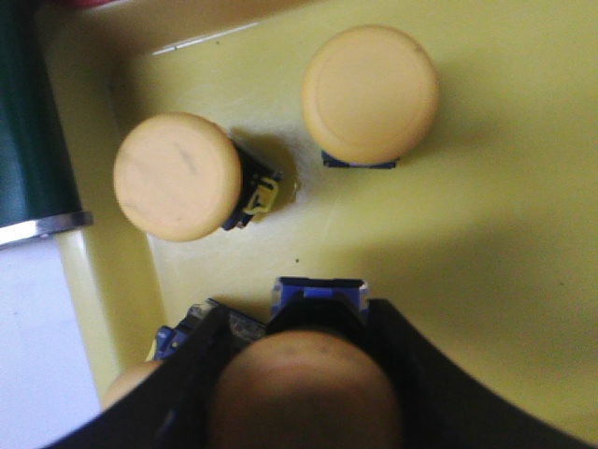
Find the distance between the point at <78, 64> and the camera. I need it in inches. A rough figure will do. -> About 8 in.
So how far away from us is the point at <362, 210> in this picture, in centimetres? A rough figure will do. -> Depth: 21 cm.
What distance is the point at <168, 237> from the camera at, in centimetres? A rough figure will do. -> Roughly 14 cm from the viewpoint.
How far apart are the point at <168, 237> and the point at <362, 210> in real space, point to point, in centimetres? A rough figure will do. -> 10 cm or so.
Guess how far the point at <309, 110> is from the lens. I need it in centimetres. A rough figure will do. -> It's roughly 13 cm from the lens.
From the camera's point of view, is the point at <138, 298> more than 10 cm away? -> Yes
